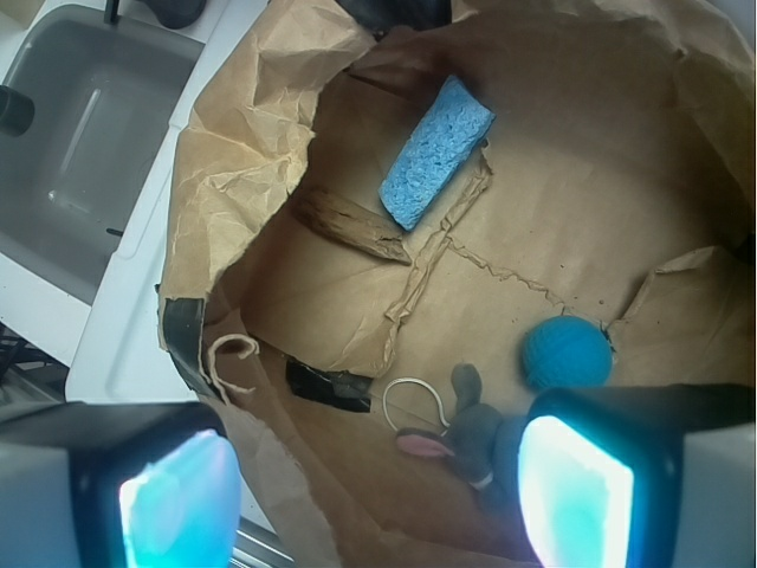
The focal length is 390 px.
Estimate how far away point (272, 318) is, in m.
0.216
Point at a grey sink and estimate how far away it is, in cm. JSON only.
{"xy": [83, 130], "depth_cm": 31.7}
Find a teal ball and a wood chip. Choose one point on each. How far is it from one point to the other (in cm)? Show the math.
Teal ball: at (567, 353), depth: about 18.3 cm
Wood chip: at (350, 224), depth: about 20.0 cm
Difference across the image: about 12.2 cm
Depth difference = 20.0 - 18.3 = 1.7 cm
Distance = sqrt(difference across the image^2 + depth difference^2) = sqrt(12.2^2 + 1.7^2) = 12.3 cm
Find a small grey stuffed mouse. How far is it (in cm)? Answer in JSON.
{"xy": [467, 432], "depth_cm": 18.9}
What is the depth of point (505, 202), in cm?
20.9
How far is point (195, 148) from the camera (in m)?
0.120
